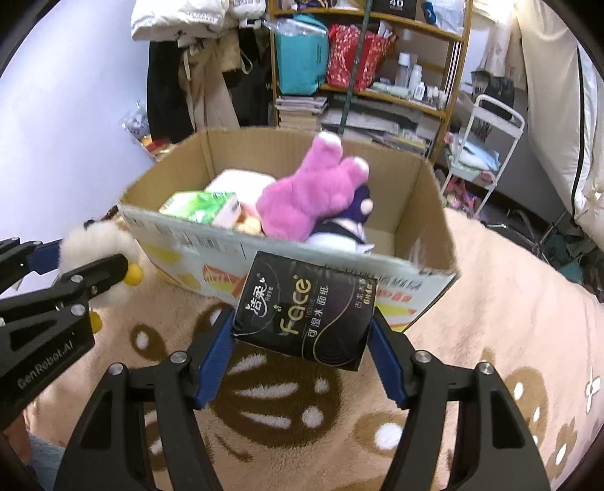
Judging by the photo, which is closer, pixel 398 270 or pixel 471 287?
pixel 398 270

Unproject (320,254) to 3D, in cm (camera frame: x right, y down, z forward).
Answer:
(0.9, 0.2, 11.5)

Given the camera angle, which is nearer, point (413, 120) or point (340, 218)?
point (340, 218)

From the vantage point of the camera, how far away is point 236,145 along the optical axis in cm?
23.4

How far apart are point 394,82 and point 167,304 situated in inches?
40.16

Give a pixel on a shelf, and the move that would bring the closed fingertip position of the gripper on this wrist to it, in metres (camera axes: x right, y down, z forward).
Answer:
[402, 101], offset (0.360, -0.567, 0.515)

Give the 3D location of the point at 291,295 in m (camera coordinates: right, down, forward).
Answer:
(-0.004, 0.021, 0.107)

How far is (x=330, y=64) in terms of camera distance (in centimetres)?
63.0

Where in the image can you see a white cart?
(498, 119)

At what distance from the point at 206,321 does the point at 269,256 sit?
130mm

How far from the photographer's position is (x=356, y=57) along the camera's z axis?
541 millimetres

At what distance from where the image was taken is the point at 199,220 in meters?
0.167

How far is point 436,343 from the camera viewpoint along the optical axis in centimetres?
19.1

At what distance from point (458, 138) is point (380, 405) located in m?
0.834

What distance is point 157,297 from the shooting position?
21.2 cm

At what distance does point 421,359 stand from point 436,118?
945mm

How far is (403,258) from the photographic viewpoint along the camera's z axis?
0.685 feet

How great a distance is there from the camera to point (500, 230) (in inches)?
31.35

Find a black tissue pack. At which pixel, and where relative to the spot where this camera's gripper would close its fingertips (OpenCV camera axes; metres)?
(306, 312), offset (0.001, -0.008, -0.025)
